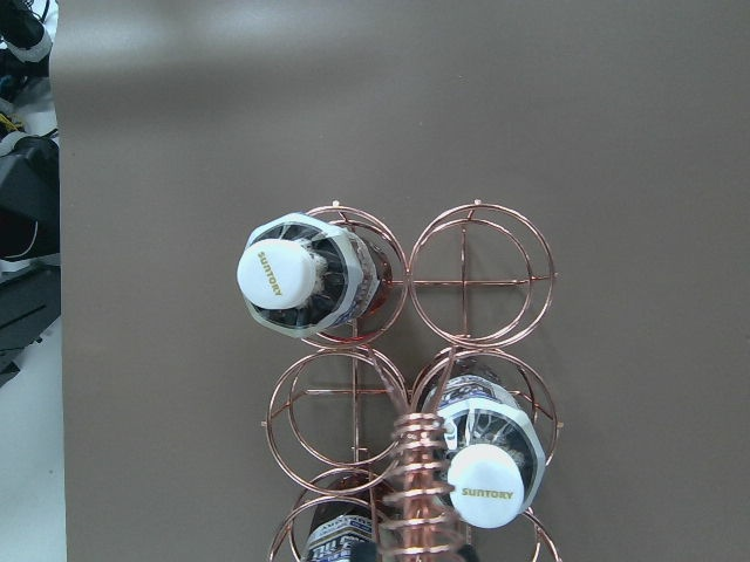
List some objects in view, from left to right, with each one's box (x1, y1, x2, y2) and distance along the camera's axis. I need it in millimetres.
bottle with white cap: [237, 213, 390, 337], 234 mm
bottle with white cap: [437, 357, 545, 528], 225 mm

